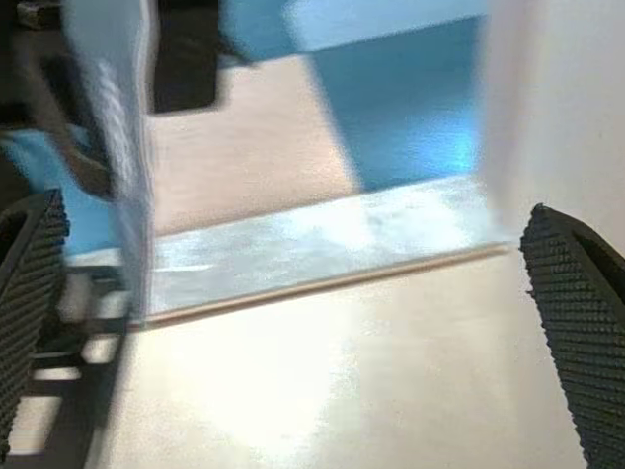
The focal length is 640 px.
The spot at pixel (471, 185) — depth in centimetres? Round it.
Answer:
Looks like 139 centimeters.
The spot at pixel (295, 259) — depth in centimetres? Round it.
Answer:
Looks like 130 centimeters.
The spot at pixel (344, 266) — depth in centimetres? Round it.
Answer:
Looks like 127 centimeters.
